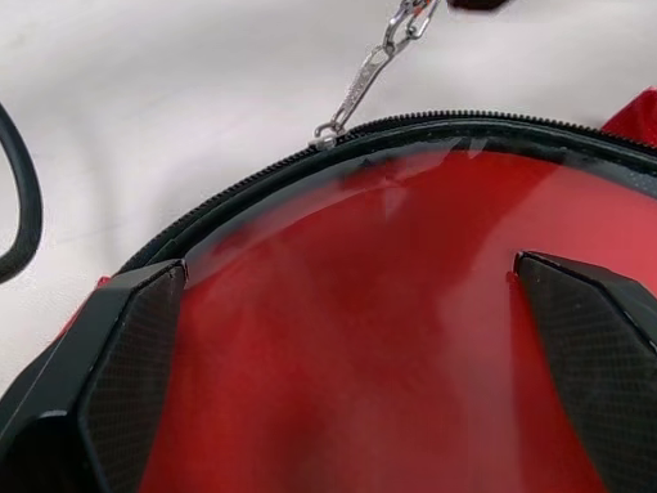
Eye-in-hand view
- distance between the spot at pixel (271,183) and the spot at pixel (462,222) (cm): 4.6
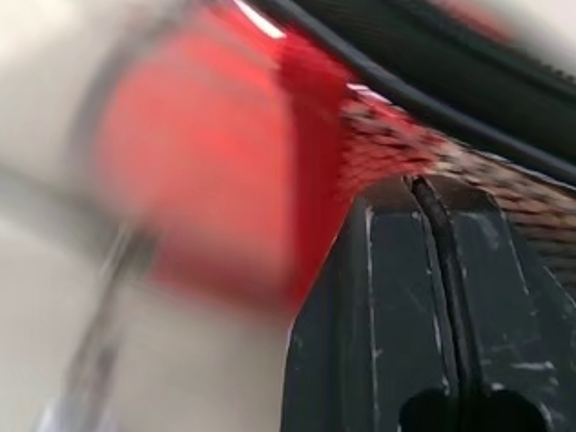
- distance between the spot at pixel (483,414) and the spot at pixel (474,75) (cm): 3.7
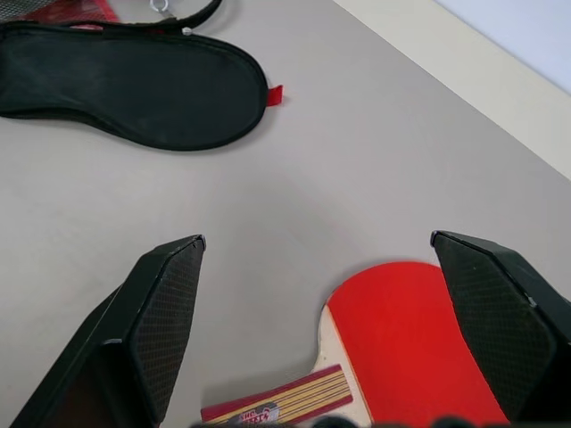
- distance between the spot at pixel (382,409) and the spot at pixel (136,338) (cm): 19.8
